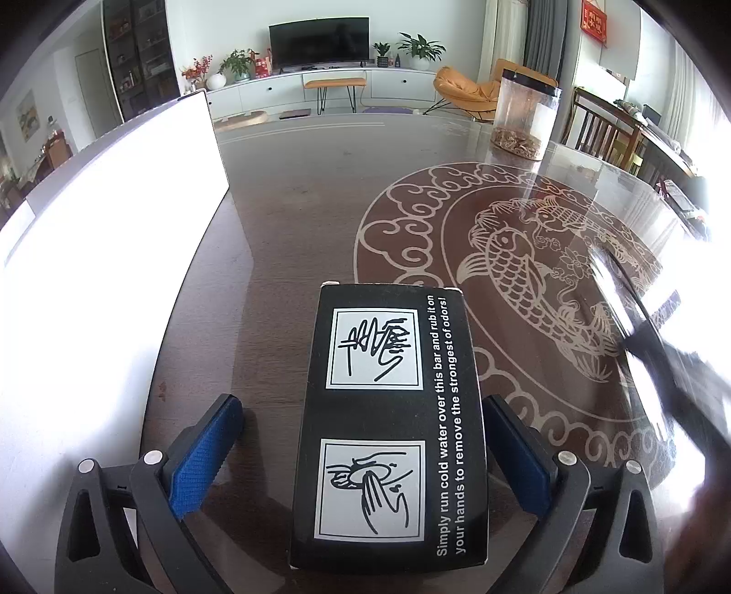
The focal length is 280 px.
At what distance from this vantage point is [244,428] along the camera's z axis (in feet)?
0.360

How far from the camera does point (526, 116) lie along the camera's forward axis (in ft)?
0.816

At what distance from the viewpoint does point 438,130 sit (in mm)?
319

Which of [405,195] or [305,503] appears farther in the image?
[405,195]

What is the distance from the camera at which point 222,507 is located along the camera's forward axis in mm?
88

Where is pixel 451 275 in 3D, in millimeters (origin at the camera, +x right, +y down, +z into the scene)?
(55, -25, 158)

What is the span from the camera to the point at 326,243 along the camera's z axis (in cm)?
17.5

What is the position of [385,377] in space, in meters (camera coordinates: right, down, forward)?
(0.008, 0.019, 0.087)

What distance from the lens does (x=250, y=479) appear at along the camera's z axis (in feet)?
0.318

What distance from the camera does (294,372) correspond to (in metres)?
0.126

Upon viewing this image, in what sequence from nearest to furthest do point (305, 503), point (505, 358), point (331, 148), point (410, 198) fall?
point (305, 503) → point (505, 358) → point (410, 198) → point (331, 148)

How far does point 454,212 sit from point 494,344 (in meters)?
0.115

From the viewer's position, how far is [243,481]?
0.316 feet

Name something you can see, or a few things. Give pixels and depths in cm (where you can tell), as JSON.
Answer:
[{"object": "table", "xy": [297, 206], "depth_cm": 20.1}, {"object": "clear jar", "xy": [526, 119]}, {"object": "black box", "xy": [389, 411], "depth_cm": 8.0}, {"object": "tall white panel", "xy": [114, 220]}]

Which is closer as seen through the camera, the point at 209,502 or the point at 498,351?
the point at 209,502

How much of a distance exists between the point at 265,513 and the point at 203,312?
0.370 ft

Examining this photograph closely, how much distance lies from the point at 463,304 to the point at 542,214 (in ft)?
0.610
